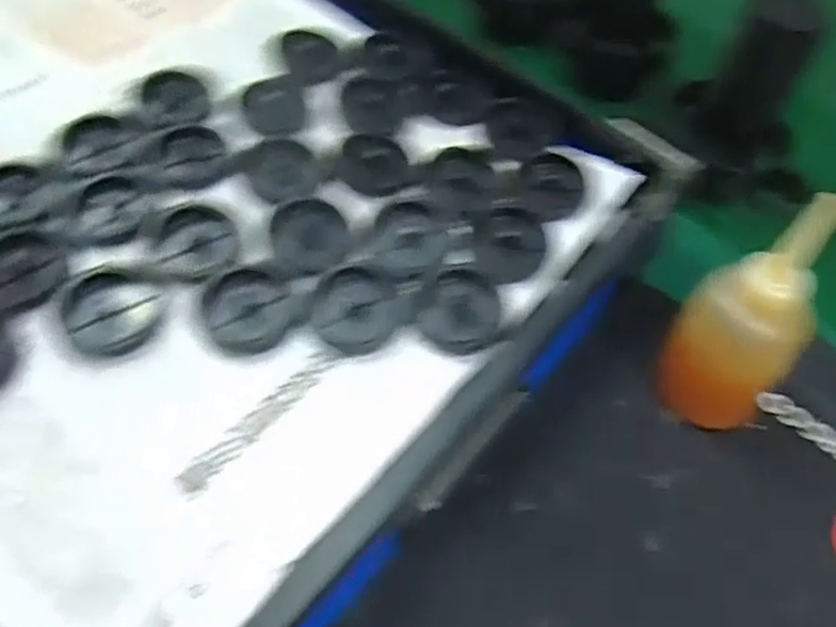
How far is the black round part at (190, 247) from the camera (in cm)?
41.9
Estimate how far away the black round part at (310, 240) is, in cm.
43.0
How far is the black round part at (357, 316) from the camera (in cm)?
40.1
